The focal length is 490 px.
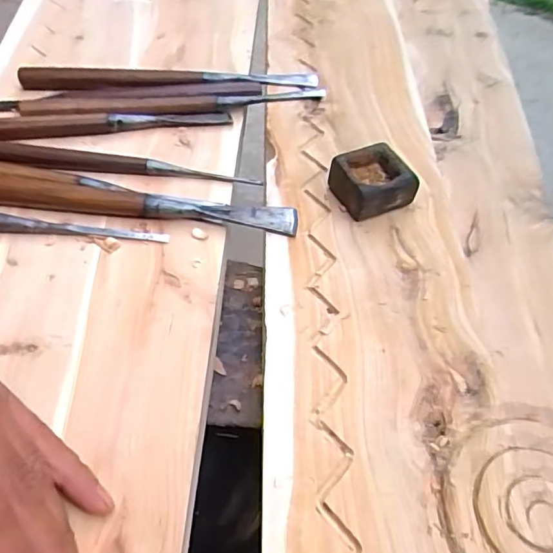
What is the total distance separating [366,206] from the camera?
0.345 metres

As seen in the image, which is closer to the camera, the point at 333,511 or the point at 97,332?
the point at 333,511

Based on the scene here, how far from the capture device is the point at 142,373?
28.5cm

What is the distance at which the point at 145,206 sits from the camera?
0.348 metres

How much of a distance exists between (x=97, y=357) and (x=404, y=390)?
0.587 ft

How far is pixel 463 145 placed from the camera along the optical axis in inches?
16.41

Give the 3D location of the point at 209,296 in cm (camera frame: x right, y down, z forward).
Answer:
(-4.3, 1.3, 31.9)

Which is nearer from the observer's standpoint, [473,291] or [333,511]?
[333,511]

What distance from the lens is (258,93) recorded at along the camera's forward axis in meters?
0.440

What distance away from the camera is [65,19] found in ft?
1.709

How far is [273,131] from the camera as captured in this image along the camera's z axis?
0.414 metres

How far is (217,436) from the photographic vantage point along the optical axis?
0.352m

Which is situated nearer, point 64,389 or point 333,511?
point 333,511

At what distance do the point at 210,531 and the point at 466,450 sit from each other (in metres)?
0.187

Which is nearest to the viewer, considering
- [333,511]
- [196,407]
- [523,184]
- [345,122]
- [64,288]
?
[333,511]

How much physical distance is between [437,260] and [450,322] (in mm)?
50

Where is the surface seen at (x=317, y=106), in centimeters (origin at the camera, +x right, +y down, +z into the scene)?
(3.6, -15.2, 44.0)

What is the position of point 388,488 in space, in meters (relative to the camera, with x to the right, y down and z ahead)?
(0.056, 0.107, 0.249)

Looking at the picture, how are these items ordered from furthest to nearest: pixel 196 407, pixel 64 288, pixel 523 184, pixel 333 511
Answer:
pixel 523 184, pixel 64 288, pixel 196 407, pixel 333 511

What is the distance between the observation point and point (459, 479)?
25.3cm

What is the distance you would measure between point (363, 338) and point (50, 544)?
189mm

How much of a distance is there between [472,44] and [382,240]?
1.022ft

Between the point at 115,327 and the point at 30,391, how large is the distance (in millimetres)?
58
